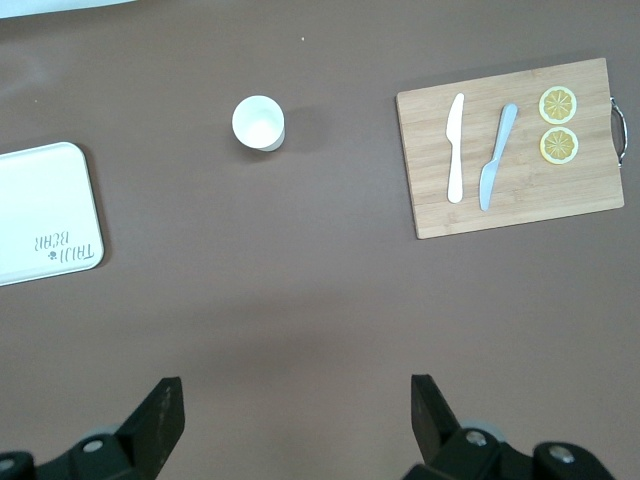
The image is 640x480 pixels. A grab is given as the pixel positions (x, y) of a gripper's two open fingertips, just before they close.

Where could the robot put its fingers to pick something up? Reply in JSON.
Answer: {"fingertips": [[241, 146], [285, 109]]}

